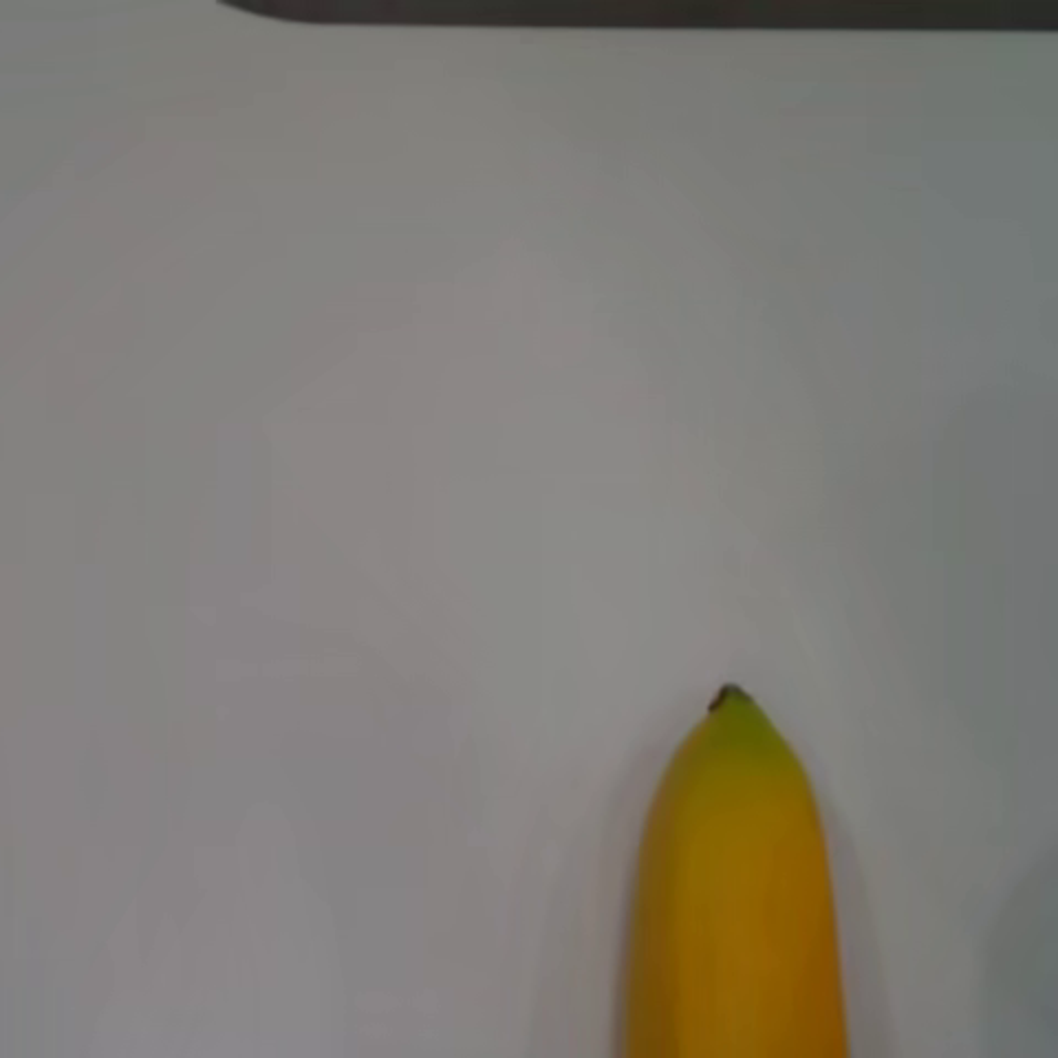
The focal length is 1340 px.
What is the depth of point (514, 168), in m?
0.380
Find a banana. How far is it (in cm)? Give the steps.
Location: (735, 948)
Opposite edges: (638, 871), (827, 871)
Size in pixels = 827 − 638 = 189 px
True size ≈ 3.3 cm
Depth = focal length × true size / size in pixels = 1340 × 3.3 / 189 = 23.4 cm
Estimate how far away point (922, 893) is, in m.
0.257
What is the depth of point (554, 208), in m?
0.372
